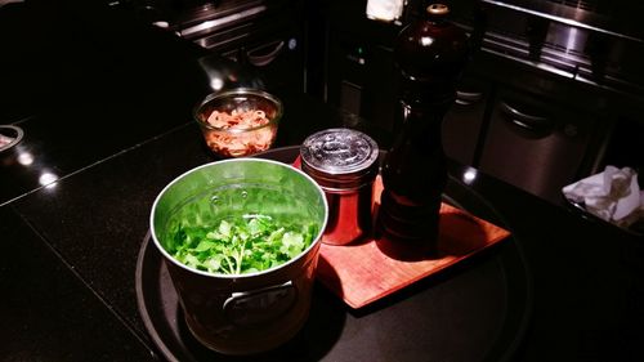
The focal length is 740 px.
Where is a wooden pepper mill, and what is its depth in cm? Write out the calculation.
Pixel: (420, 128)
Endpoints: (405, 241), (438, 4)
Size in pixels = sqrt((438 - 405)^2 + (241 - 4)^2) = 239 px
Actual size ≈ 21.8 cm
Distance = focal length * actual size / size in pixels = 740 * 21.8 / 239 = 67.5 cm
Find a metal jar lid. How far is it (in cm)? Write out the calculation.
Pixel: (340, 159)
Endpoints: (300, 153), (376, 162)
Size in pixels = sqrt((376 - 300)^2 + (162 - 153)^2) = 77 px
Actual size ≈ 7.3 cm
Distance = focal length * actual size / size in pixels = 740 * 7.3 / 77 = 70.2 cm
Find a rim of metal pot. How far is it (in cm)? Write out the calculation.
Pixel: (245, 275)
Endpoints: (150, 229), (327, 213)
Size in pixels = sqrt((327 - 150)^2 + (229 - 213)^2) = 178 px
Actual size ≈ 14.7 cm
Distance = focal length * actual size / size in pixels = 740 * 14.7 / 178 = 61.1 cm
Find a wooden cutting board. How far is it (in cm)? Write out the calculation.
Pixel: (392, 269)
Endpoints: (320, 280), (502, 228)
Size in pixels = sqrt((502 - 320)^2 + (280 - 228)^2) = 189 px
Actual size ≈ 18.6 cm
Distance = focal length * actual size / size in pixels = 740 * 18.6 / 189 = 72.8 cm
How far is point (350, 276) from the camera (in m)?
0.708
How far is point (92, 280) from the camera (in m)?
0.738
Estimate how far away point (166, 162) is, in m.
0.924
